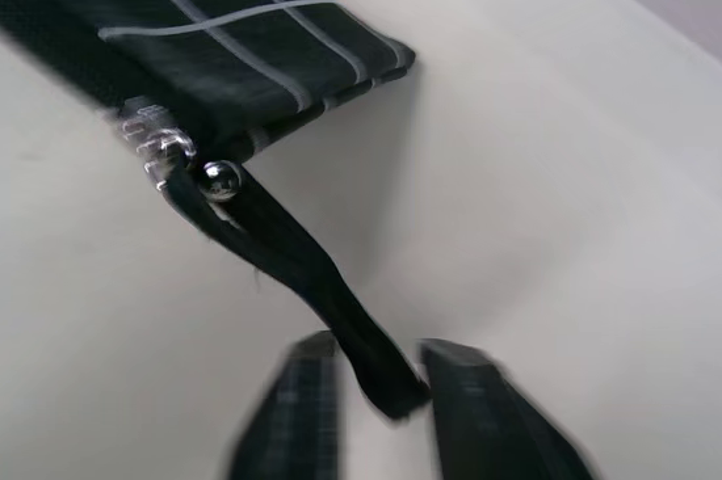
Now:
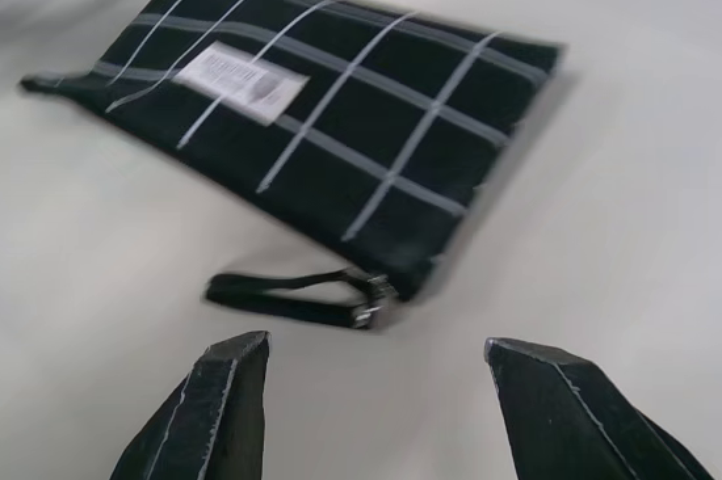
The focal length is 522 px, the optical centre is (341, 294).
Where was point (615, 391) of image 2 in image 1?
on the gripper
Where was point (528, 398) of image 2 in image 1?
on the gripper
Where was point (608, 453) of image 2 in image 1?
on the gripper
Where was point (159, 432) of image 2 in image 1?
on the gripper
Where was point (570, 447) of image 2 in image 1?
on the gripper
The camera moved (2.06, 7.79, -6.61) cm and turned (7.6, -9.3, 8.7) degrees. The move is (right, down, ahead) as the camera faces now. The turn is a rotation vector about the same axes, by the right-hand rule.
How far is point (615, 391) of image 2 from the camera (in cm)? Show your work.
In image 1: it moves with the camera, so can't triangulate
Depth by eye ≈ 7.1 cm
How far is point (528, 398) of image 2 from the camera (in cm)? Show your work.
In image 1: it moves with the camera, so can't triangulate
Depth by eye ≈ 8.5 cm
